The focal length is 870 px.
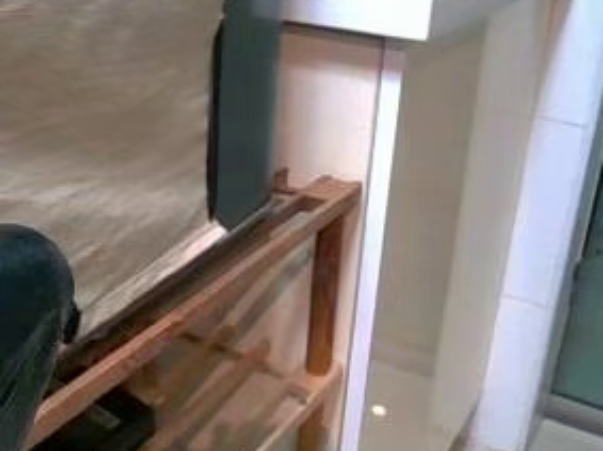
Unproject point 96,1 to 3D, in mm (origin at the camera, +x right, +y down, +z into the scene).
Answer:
(-94, -103, 386)

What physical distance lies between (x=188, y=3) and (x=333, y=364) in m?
0.44

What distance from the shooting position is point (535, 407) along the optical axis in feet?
4.32

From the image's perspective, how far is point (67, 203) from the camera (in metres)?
0.41

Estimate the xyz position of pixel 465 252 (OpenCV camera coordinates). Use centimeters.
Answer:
(18.7, 2.9, 99.8)

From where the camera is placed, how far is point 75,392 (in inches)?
17.62

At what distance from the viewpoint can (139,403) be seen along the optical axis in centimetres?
70.9

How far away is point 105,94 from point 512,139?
2.393 ft

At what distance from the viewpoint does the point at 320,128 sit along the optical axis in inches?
28.65

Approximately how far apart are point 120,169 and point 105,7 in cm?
8.9

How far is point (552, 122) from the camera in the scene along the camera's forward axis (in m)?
1.14

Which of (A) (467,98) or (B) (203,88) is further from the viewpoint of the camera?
(A) (467,98)

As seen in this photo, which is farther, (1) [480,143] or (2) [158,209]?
(1) [480,143]

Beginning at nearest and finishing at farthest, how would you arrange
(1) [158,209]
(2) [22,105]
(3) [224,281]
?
(2) [22,105] → (1) [158,209] → (3) [224,281]

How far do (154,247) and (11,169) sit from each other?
0.426 feet

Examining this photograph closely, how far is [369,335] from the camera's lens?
2.618 feet

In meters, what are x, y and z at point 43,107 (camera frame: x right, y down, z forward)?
(-0.116, -0.053, 0.380)

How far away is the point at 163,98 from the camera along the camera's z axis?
461mm

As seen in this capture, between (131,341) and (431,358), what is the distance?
0.57 m

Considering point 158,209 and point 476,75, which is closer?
point 158,209

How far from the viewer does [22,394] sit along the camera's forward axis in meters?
0.09

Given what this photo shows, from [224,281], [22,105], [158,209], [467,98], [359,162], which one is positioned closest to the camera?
[22,105]

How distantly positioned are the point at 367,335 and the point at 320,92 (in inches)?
9.10
